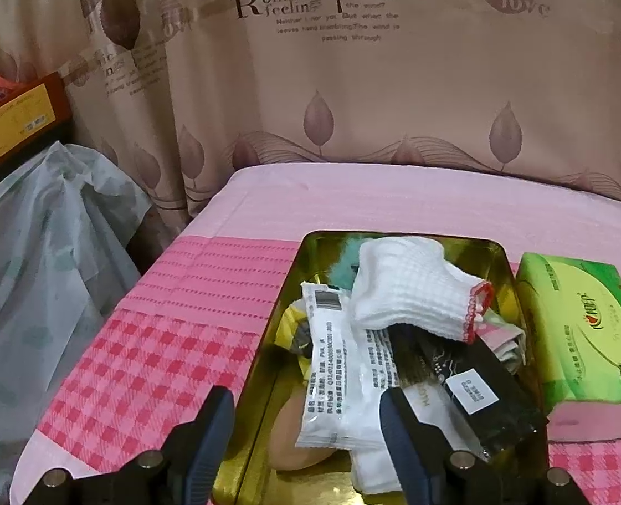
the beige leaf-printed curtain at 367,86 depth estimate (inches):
18
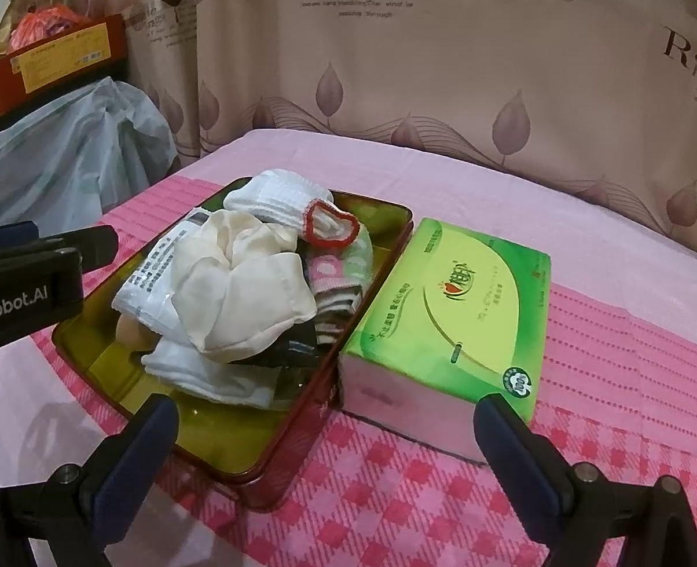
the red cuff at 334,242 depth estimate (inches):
9
